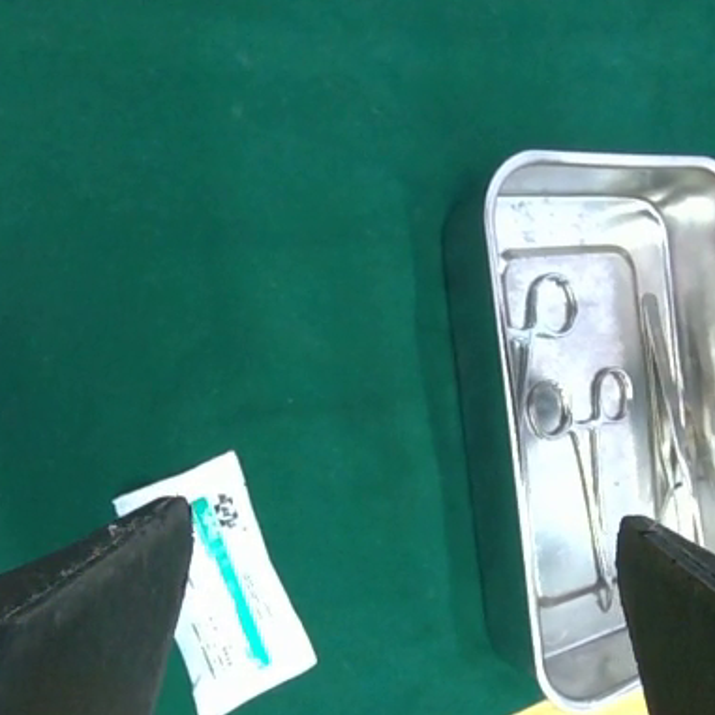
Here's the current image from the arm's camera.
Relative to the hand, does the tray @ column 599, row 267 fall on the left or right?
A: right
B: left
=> A
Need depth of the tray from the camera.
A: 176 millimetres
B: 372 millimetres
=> B
